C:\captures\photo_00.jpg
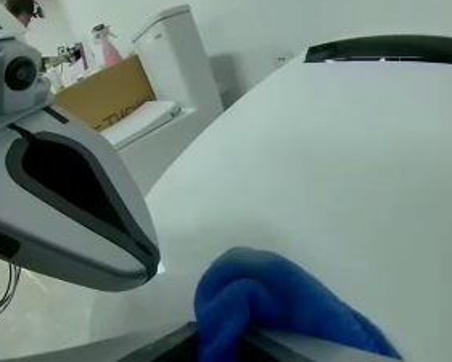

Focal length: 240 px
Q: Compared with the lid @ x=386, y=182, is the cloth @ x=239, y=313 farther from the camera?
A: no
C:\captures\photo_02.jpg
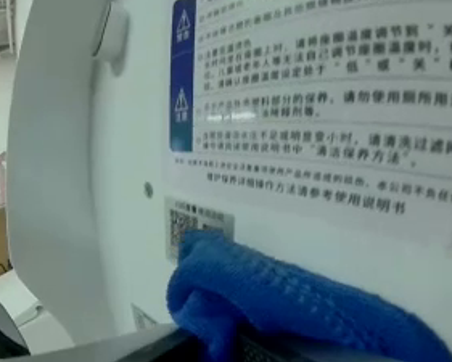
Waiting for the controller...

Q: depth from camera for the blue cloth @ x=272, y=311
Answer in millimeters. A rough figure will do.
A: 86
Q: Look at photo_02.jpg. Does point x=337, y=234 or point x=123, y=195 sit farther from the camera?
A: point x=123, y=195
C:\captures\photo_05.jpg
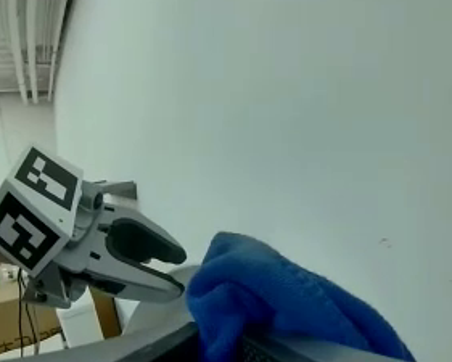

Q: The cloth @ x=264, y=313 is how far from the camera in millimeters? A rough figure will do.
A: 94
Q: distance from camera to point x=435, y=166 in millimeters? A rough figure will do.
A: 147
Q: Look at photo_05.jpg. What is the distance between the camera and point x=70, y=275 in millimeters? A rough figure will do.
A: 200
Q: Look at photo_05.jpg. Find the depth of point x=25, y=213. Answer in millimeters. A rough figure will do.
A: 155
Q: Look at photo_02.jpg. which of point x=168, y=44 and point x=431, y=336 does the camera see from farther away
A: point x=168, y=44
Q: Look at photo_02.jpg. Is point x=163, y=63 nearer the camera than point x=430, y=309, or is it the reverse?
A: point x=430, y=309
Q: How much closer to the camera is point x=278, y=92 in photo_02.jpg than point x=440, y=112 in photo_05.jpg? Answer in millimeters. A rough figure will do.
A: 60
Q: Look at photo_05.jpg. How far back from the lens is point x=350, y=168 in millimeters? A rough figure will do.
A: 199
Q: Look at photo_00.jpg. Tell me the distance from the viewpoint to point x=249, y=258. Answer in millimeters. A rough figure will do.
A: 111
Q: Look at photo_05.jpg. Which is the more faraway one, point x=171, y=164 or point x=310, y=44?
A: point x=171, y=164
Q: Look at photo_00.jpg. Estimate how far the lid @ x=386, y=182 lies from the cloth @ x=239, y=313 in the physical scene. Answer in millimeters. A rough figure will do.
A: 136
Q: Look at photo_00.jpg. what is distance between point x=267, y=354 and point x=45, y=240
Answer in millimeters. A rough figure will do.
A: 95
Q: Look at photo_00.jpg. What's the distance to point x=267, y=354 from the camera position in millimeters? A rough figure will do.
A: 73
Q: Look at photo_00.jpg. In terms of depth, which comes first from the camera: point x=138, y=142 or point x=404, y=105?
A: point x=404, y=105
